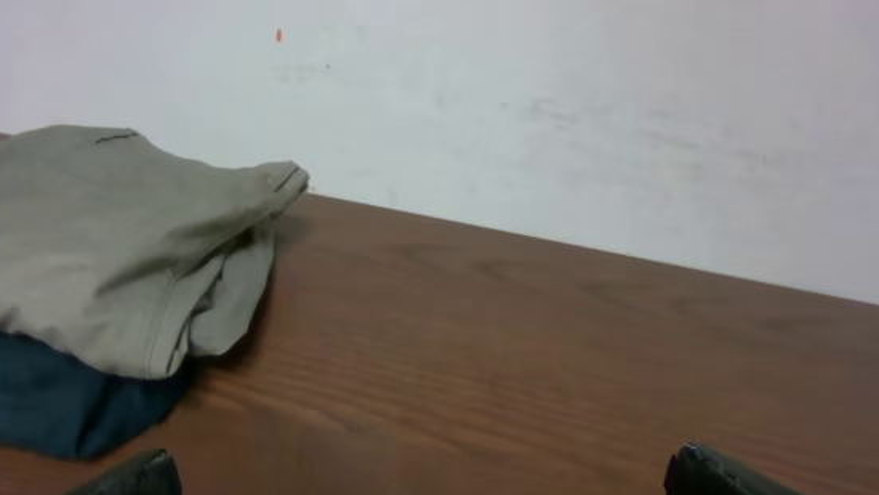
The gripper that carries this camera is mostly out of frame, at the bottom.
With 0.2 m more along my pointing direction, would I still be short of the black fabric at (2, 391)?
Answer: no
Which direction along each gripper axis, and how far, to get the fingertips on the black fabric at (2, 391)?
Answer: 8.5 in to the left, 3.6 in down, 5.6 in forward
